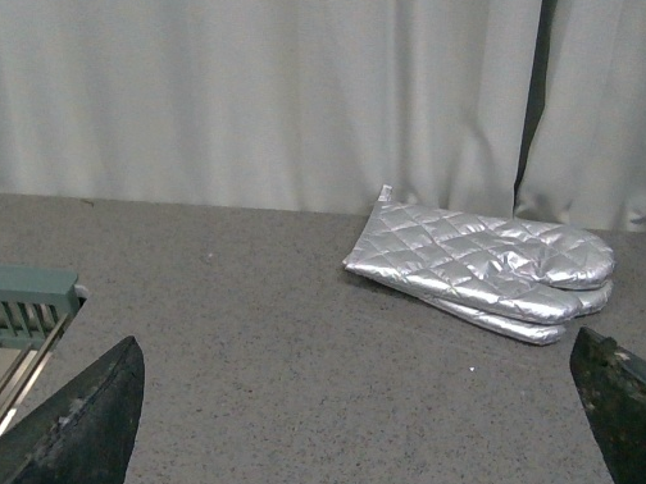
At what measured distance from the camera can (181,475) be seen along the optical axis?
1.129 ft

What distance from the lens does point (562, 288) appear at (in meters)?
0.502

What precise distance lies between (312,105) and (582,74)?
0.290 meters

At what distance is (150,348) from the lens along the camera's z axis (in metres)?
0.445

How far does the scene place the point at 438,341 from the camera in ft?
1.558

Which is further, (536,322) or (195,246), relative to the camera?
(195,246)

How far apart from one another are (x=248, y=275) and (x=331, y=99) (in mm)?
220

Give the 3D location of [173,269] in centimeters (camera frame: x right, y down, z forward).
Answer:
(-16.0, 2.9, 54.0)

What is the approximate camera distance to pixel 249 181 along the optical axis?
0.641m

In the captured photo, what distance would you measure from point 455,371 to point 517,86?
1.031 ft

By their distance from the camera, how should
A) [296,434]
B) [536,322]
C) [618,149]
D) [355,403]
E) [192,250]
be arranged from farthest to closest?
[618,149] → [192,250] → [536,322] → [355,403] → [296,434]

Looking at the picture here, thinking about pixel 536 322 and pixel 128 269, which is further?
pixel 128 269

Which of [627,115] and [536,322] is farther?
[627,115]

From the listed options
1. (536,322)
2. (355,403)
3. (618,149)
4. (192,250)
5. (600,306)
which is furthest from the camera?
(618,149)

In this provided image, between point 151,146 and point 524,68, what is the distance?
433 millimetres

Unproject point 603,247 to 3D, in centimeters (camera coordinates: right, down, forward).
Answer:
(28.9, 0.6, 53.7)

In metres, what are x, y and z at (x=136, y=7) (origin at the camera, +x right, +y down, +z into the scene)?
(-0.198, -0.250, 0.539)

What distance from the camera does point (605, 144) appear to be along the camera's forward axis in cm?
60.9

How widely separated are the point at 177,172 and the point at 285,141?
14.4cm

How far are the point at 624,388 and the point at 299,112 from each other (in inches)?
21.35

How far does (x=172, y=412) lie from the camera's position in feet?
1.270

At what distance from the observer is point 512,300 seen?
0.476m

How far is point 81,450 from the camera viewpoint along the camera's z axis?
7.3 cm
